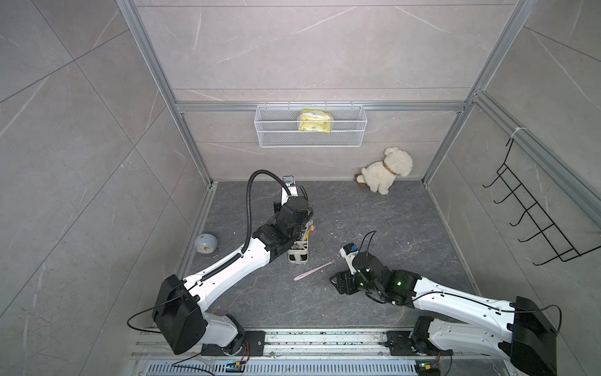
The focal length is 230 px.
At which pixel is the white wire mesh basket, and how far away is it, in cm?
(289, 125), 91.7 cm
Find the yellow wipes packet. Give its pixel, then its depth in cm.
(311, 120), 89.5 cm
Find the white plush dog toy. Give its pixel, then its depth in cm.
(379, 176), 111.6 cm
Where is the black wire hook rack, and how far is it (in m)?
(505, 167), 0.775 m
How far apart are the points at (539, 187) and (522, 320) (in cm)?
43.0
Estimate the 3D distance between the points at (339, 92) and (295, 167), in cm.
43.3
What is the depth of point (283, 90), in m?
0.90
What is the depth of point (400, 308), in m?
0.83
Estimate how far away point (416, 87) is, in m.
0.90
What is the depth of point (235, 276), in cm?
48.1
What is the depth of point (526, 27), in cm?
71.5
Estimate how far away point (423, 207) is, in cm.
112.4
